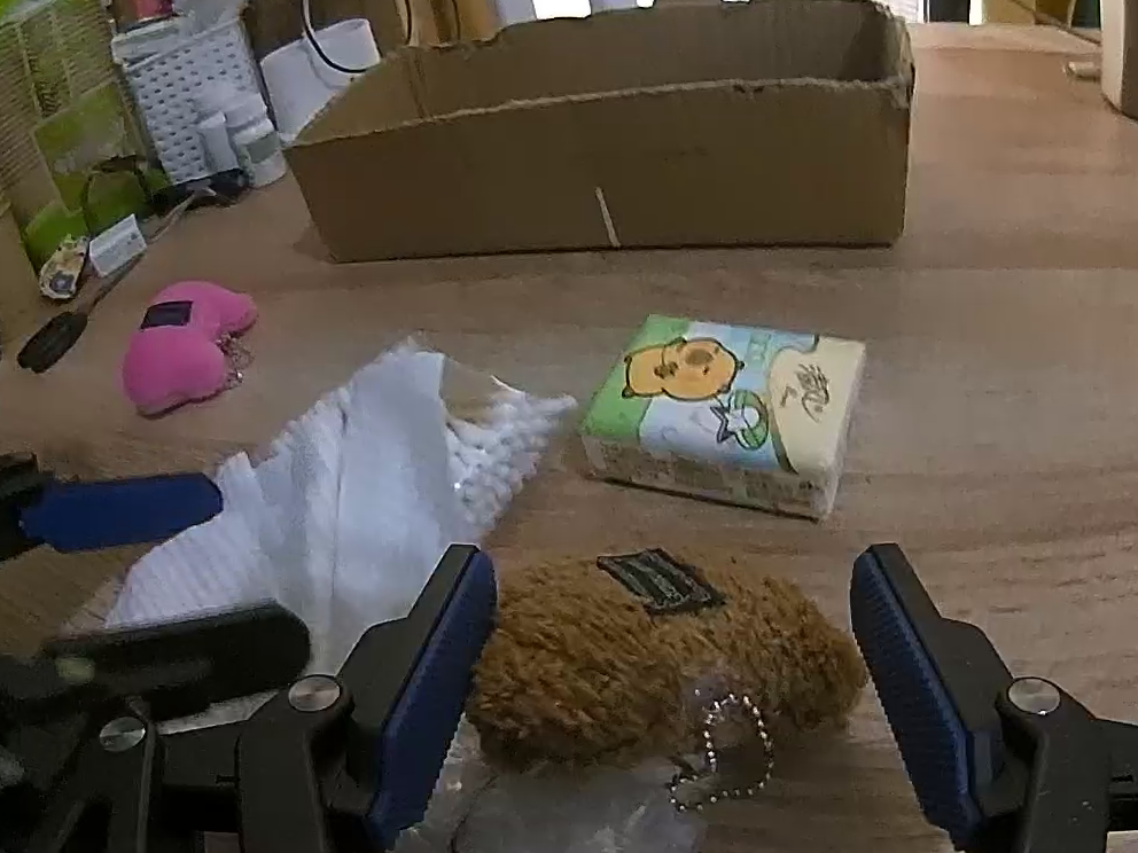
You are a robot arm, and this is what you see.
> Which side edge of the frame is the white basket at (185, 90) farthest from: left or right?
right
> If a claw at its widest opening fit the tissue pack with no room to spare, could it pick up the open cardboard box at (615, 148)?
no
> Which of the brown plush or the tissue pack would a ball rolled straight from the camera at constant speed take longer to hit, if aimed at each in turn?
the tissue pack
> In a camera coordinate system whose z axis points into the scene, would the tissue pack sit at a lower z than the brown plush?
no
